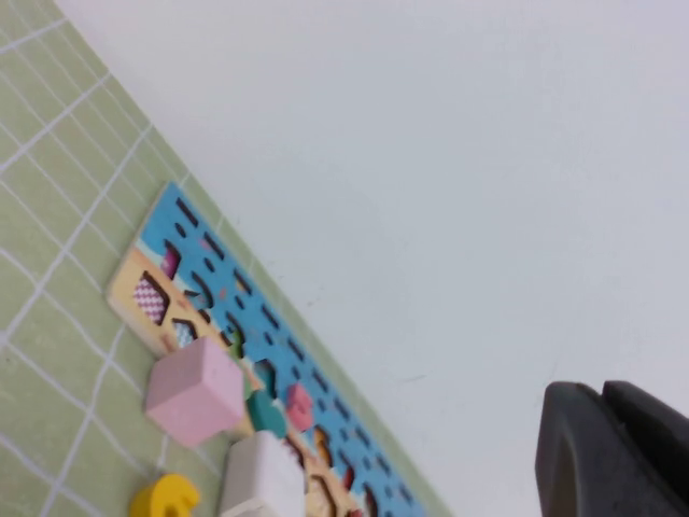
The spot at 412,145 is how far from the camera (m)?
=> Its depth is about 0.592 m.
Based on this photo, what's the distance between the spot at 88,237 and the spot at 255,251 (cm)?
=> approx 27.3 cm
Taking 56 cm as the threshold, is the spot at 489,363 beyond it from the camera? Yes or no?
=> yes
